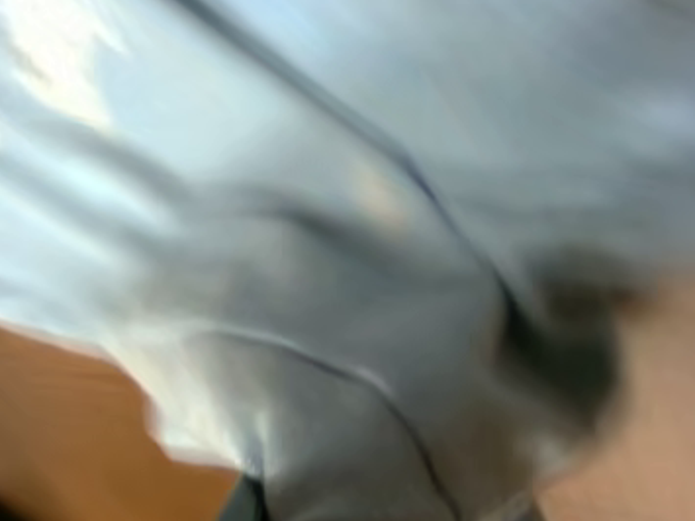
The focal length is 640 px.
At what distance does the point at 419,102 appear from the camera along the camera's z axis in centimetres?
16.6

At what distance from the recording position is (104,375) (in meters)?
0.292

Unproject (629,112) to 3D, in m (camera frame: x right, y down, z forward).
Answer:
(0.058, -0.031, 0.140)

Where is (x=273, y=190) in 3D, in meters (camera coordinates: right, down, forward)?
(-0.024, -0.022, 0.197)

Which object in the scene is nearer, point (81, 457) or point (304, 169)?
point (304, 169)

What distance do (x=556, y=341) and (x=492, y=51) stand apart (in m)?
0.073

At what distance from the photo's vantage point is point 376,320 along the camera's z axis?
7.15 inches

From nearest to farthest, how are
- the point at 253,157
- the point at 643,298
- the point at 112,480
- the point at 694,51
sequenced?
the point at 694,51, the point at 643,298, the point at 253,157, the point at 112,480

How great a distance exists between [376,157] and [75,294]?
0.165 metres

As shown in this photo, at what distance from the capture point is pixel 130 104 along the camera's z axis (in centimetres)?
21.7

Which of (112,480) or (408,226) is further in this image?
(112,480)

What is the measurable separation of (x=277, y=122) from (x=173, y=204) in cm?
5.5

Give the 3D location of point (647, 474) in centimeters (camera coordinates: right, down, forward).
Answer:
(7.4, 5.4, 16.5)

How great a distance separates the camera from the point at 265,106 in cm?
19.1

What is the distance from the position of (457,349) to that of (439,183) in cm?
4.5

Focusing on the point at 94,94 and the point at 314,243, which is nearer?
the point at 314,243

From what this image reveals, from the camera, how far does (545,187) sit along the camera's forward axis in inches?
6.17

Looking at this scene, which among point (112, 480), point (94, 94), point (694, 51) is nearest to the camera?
point (694, 51)

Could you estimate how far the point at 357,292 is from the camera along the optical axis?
0.185 meters

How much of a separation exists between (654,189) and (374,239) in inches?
2.81

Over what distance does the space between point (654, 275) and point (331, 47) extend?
0.319ft

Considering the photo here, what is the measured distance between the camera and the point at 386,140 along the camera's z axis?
17.5cm

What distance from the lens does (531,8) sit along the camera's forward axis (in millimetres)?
141
